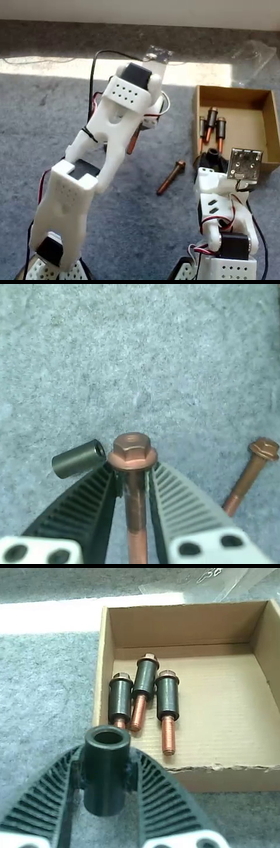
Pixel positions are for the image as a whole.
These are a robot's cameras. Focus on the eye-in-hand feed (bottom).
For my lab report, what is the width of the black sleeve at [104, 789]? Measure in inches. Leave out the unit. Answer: 0.8
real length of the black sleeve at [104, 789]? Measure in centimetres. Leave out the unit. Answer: 3.8
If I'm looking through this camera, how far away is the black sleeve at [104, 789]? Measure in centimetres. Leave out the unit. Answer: 11.3
